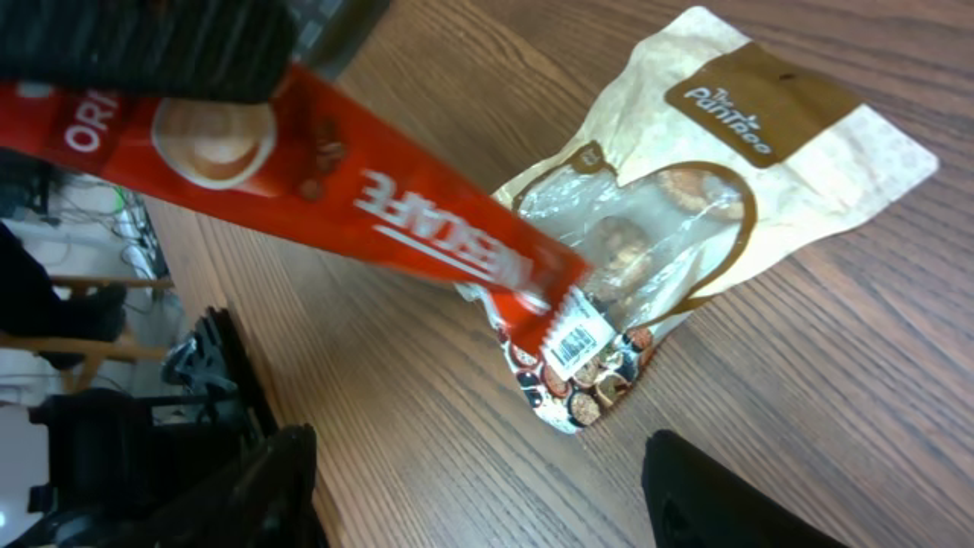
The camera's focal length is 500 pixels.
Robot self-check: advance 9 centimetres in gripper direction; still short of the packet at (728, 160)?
Yes
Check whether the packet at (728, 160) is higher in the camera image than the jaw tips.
Yes.
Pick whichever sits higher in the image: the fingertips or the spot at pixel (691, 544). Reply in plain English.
In the image, the fingertips appear higher than the spot at pixel (691, 544).
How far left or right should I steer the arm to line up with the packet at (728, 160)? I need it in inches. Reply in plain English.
For the fingers to line up with the packet at (728, 160), the hand should shift 5 inches to the right.
